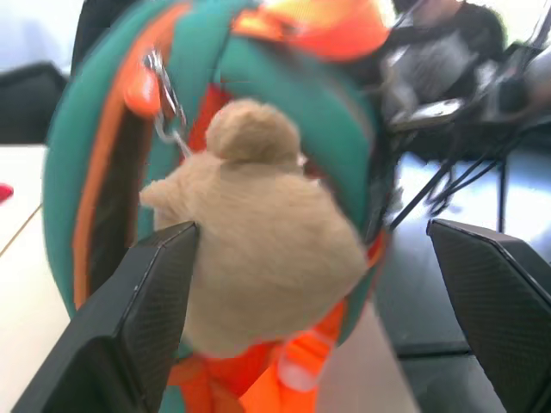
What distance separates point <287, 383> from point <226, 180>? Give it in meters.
Approximately 0.186 meters.
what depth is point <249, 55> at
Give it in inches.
The depth is 5.4 inches.
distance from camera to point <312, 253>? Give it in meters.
Roughly 0.093 meters from the viewpoint.
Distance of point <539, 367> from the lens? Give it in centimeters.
About 6.1 centimeters.
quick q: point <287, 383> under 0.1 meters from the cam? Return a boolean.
false
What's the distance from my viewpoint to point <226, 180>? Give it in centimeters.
Roughly 9.9 centimeters from the viewpoint.
